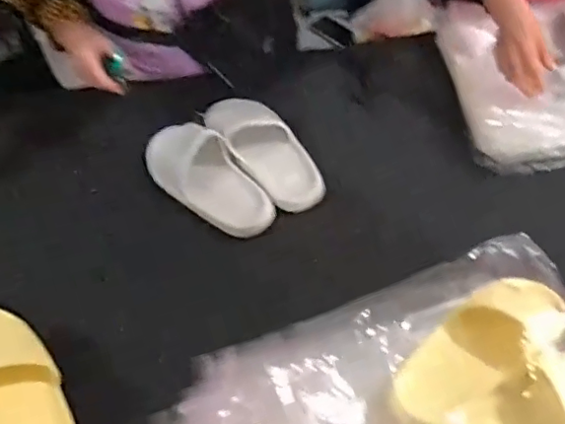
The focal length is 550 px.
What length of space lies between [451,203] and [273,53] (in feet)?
1.42

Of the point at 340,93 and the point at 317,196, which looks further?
the point at 340,93

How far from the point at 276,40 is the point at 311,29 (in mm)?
579

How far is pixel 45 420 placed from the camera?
0.65 m

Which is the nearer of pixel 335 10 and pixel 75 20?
pixel 75 20

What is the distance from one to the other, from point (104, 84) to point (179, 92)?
158 millimetres

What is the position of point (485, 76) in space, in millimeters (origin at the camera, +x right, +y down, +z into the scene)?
(317, -212, 830)

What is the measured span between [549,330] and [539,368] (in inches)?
2.07

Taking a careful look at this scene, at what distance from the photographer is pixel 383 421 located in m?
0.59

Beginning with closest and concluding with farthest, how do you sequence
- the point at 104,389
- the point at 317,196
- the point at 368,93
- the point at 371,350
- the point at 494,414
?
1. the point at 494,414
2. the point at 371,350
3. the point at 317,196
4. the point at 104,389
5. the point at 368,93

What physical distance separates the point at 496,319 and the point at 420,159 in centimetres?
50.7

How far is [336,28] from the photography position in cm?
150.9

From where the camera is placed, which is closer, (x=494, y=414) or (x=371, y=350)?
(x=494, y=414)

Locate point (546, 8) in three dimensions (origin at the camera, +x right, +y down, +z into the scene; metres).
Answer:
(0.470, -0.363, 0.934)

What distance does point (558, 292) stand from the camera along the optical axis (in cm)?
64.9

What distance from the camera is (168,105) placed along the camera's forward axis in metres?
1.03

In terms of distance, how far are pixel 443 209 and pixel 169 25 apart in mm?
589

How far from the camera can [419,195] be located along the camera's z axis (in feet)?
3.43

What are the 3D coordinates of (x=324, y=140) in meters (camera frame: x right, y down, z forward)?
(0.083, -0.138, 1.057)

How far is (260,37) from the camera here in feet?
3.27

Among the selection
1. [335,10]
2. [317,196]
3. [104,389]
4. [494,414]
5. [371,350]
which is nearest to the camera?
[494,414]

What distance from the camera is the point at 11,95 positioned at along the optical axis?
3.594 feet

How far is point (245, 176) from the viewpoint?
2.769 feet
